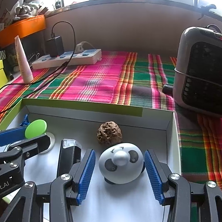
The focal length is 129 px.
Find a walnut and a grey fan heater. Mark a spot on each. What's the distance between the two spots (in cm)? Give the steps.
Walnut: at (108, 136), depth ≈ 13.2 cm
Grey fan heater: at (211, 71), depth ≈ 12.7 cm
Difference in the image plane ≈ 15.5 cm
Depth difference = 13.2 − 12.7 = 0.5 cm
Straight-line distance = √(difference in the image plane² + depth difference²) = √(15.5² + 0.5²) = 15.5 cm
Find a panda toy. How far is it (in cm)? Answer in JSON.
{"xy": [121, 163], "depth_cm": 11.5}
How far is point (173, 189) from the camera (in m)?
0.069
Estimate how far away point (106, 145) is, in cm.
13.2
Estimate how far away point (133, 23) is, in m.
0.380
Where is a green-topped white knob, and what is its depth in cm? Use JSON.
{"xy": [35, 128], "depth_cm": 13.4}
